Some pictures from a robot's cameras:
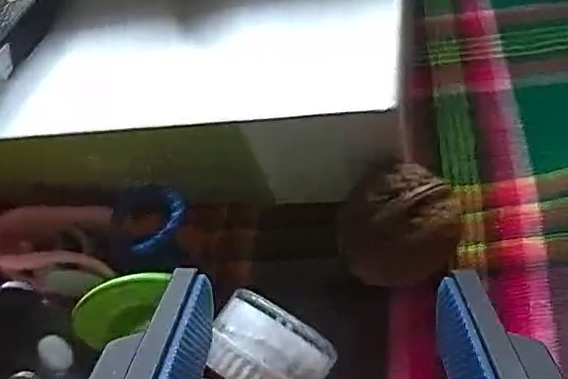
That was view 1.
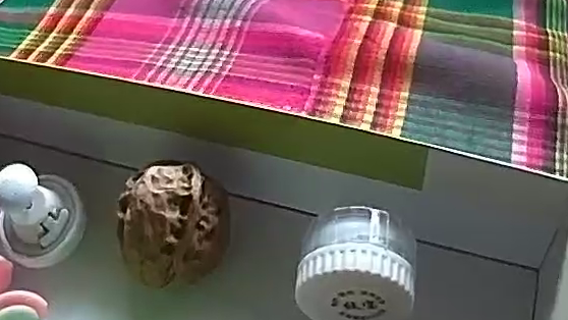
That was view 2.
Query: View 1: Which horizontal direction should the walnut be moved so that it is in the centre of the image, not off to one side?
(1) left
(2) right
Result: (1) left
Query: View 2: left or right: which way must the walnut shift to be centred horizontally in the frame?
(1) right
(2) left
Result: (1) right
